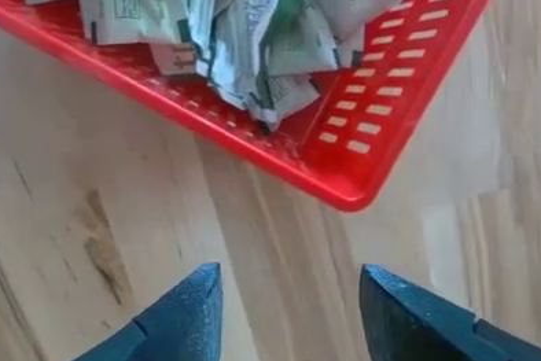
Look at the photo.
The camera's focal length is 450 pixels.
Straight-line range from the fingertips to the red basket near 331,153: 6.9 cm.
